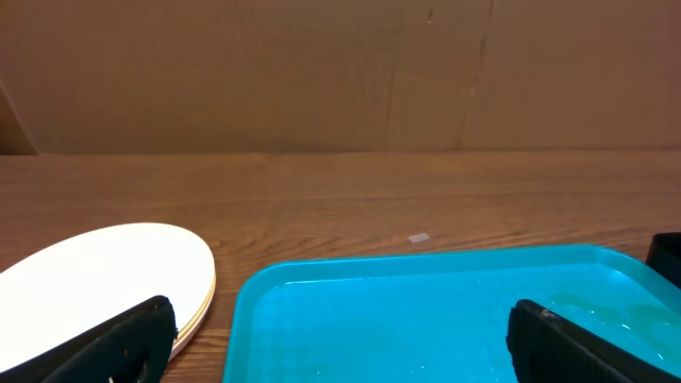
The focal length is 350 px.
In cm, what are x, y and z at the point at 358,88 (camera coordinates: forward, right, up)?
(57.2, 2.6, 17.2)

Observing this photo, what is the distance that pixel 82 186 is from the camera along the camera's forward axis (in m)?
0.485

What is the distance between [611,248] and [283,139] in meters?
0.496

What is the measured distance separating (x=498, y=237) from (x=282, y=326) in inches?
10.82

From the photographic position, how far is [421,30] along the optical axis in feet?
1.741

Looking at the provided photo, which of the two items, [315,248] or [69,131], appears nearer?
[315,248]

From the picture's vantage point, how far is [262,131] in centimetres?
60.0

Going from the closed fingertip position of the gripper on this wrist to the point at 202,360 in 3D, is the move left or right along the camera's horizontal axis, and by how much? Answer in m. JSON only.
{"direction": "left", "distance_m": 0.106}

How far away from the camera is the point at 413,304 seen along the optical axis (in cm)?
31.5

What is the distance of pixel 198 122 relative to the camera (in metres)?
0.585

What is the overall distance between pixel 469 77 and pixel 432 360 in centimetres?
47.5

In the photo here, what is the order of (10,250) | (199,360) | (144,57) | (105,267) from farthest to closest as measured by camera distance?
(144,57), (10,250), (105,267), (199,360)

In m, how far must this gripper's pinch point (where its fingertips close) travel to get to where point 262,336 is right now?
0.213

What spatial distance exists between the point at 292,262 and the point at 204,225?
144 millimetres

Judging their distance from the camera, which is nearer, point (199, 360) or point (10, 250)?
point (199, 360)

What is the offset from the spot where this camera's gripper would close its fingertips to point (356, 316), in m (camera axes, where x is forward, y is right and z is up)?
(0.207, 0.014, -0.075)

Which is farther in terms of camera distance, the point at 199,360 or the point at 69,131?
the point at 69,131

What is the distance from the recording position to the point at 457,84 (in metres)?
0.586

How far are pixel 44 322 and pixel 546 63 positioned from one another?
743 mm

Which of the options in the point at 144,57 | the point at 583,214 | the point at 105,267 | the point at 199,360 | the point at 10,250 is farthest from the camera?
the point at 144,57

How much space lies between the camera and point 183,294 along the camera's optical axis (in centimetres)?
29.9

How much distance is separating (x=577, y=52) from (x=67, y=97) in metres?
0.847

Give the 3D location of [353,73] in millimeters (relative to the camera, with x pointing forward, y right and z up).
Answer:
(558, 19, 192)

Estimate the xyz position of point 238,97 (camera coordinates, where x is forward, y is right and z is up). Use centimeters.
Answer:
(56.6, -17.0, 15.6)

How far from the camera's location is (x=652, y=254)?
1.126 feet

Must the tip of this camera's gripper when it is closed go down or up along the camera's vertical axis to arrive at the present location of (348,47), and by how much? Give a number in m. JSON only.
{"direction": "up", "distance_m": 0.259}

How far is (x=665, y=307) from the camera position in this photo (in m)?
0.316
